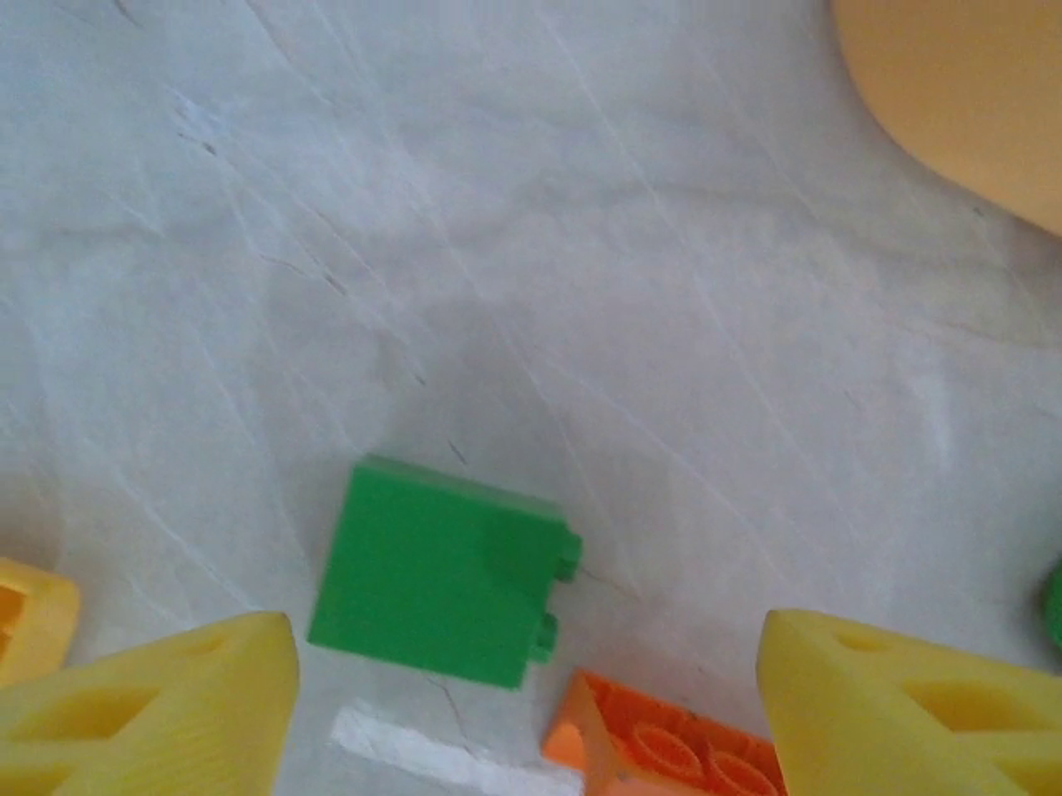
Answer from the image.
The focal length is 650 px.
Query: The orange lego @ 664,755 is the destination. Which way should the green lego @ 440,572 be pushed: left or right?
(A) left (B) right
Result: (B) right
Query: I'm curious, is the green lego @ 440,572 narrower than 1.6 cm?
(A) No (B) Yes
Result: (A) No
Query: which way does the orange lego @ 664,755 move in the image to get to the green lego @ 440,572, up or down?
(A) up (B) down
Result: (A) up
